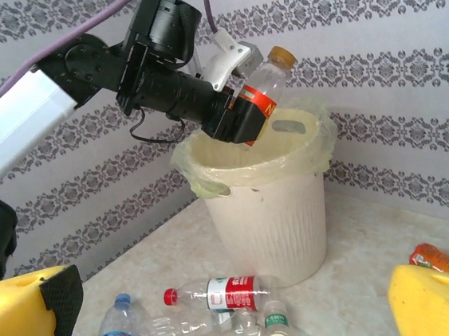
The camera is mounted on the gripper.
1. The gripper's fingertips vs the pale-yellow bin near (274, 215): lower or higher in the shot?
The gripper's fingertips are lower in the shot.
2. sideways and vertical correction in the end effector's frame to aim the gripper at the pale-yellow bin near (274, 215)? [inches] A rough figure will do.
Aligning the claw with the pale-yellow bin near (274, 215) in the end effector's frame takes 3 inches to the right and 9 inches down.
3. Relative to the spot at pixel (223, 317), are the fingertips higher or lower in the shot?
The fingertips are higher in the shot.
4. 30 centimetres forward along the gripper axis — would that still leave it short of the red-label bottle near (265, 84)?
Yes
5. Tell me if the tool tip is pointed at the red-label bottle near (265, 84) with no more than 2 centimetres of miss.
No
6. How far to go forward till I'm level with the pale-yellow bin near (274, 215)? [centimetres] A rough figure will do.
In the gripper's forward direction, the gap from the tips to the pale-yellow bin near (274, 215) measures 37 centimetres.
